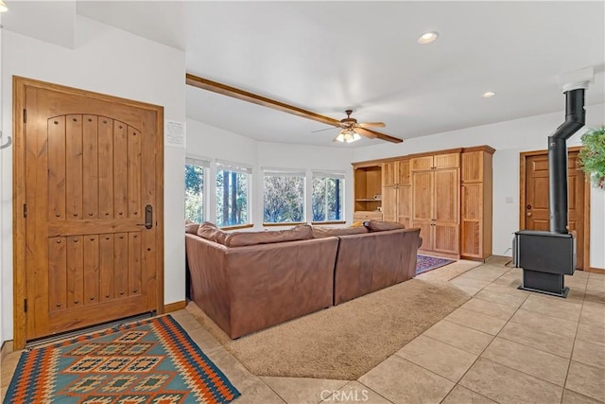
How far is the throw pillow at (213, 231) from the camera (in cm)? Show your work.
Opposite edges: (198, 228), (225, 237)
True size ~ 28.3 cm
Size in pixels = sqrt((225 - 198)**2 + (237 - 228)**2) = 28 px
Focal length ~ 280 px
Depth = focal length * true size / size in pixels = 280 * 28.3 / 28 = 283.0 cm
